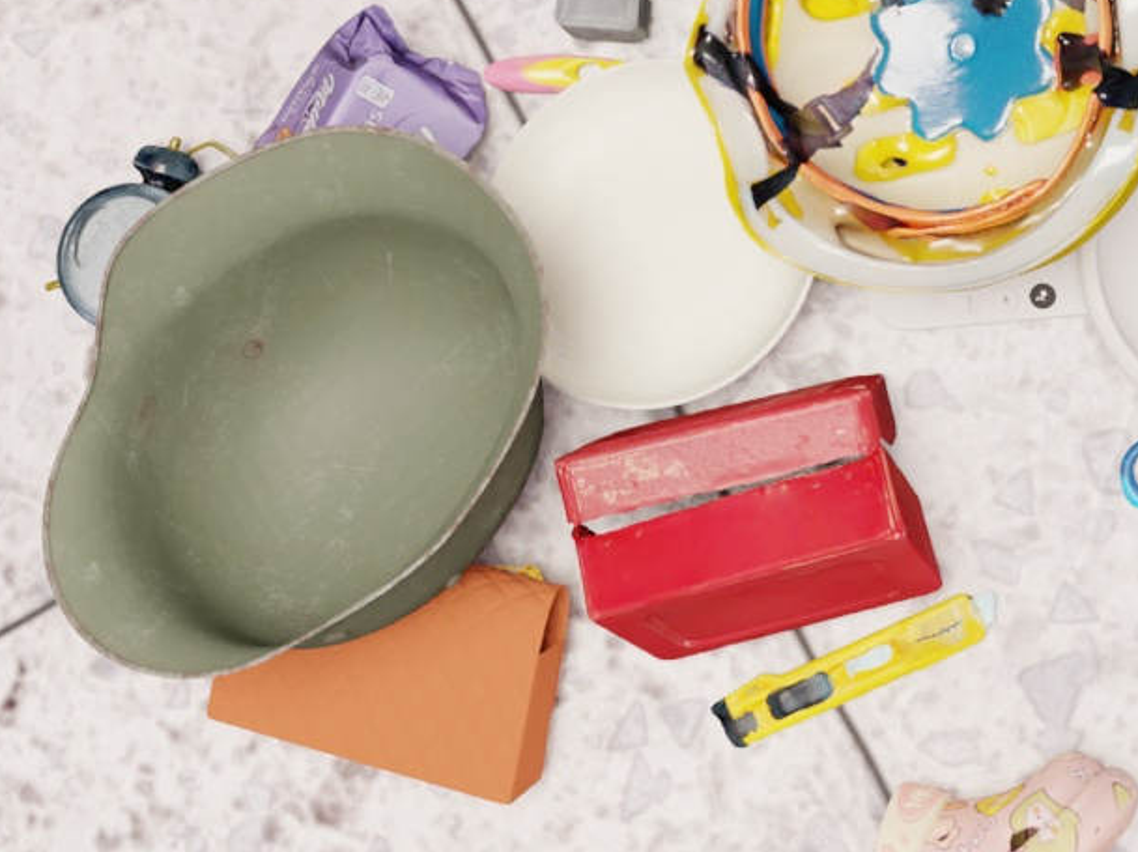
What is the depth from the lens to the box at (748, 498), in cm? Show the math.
Opposite edges: (579, 572), (912, 488)
Physical size across the line of sight ≈ 16.4 cm
Apparent size = √((912 − 579)² + (572 − 488)²) = 343 px
Focal length ≈ 1710 px
Depth = focal length × physical size / apparent size = 1710 × 16.4 / 343 = 81.8 cm
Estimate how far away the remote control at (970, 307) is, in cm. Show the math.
Opposite edges: (872, 312), (1083, 286)
Physical size across the line of sight ≈ 10.6 cm
Apparent size = √((1083 − 872)² + (312 − 286)²) = 213 px
Depth = focal length × physical size / apparent size = 1710 × 10.6 / 213 = 85.1 cm
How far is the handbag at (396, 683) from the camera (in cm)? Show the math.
Opposite edges: (211, 683), (558, 683)
Physical size across the line of sight ≈ 17.9 cm
Apparent size = 558 − 211 = 347 px
Depth = focal length × physical size / apparent size = 1710 × 17.9 / 347 = 88.2 cm
